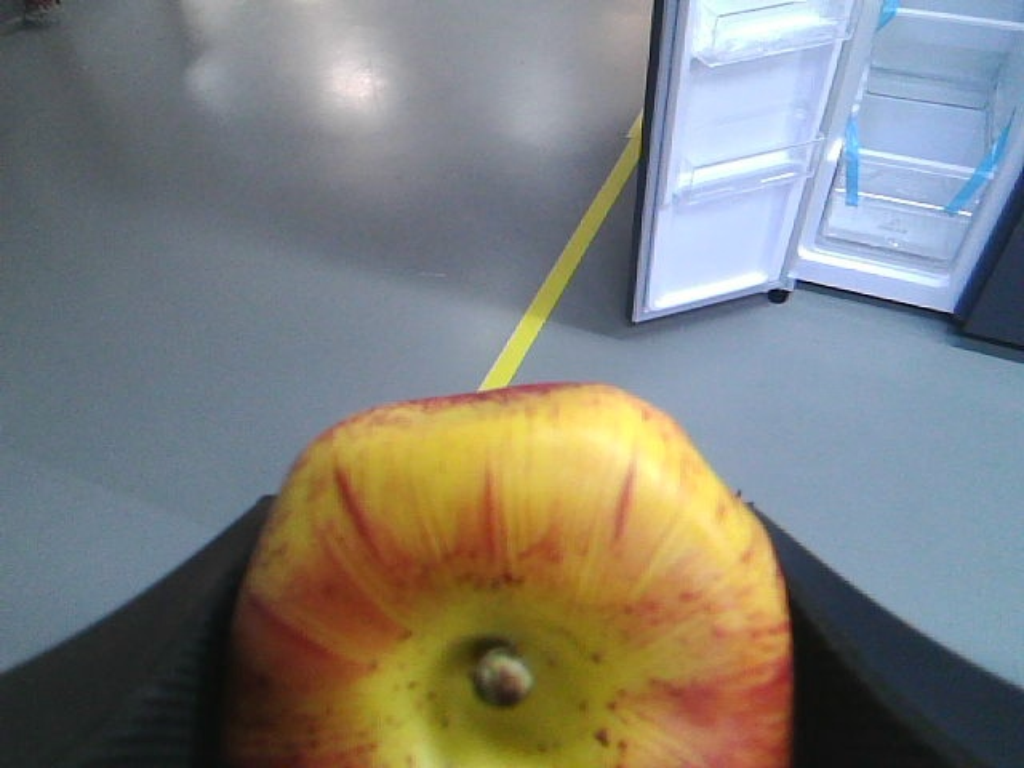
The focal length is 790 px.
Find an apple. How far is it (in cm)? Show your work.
Location: (514, 583)
Edges: (247, 576), (781, 576)
Size in the image = 781 - 247 = 534 px
Actual size ≈ 6.1 cm
Distance from the camera = focal length × actual size / size in the image = 790 × 6.1 / 534 = 9.0 cm
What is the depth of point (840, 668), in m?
0.078
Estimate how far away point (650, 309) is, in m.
1.714
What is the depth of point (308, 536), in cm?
8.8
